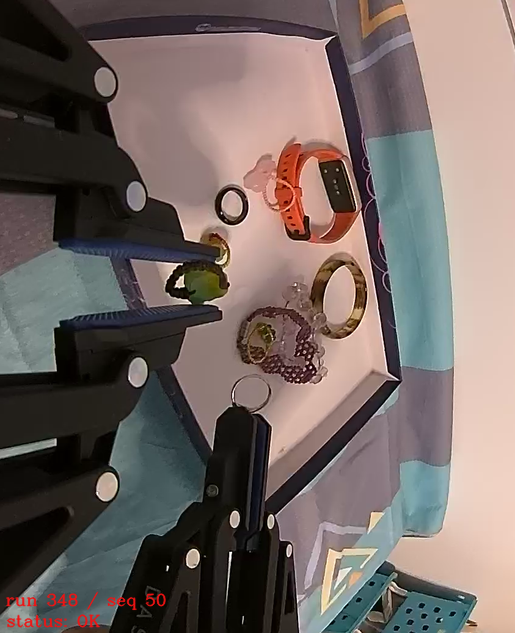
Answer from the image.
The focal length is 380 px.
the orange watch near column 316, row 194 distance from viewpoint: 25.7 cm.
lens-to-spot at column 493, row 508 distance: 43.1 cm.
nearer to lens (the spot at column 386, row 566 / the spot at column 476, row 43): The spot at column 476, row 43.
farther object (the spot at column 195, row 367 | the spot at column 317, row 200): The spot at column 317, row 200.
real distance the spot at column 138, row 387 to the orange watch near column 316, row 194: 21.3 cm.
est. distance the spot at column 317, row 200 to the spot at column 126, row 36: 17.2 cm.
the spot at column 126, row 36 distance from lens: 13.2 cm.
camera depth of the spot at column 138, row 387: 8.4 cm.
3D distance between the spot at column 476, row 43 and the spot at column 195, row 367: 33.4 cm.
